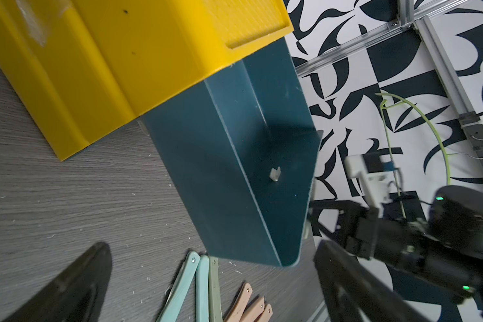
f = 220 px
Measured along the approach axis, the fingertips are short of the yellow box at <105, 25> by 7.3 centimetres.
For a straight-on approach to the yellow box at <105, 25>, shift the end effector 5.9 centimetres left and 8.2 centimetres up.
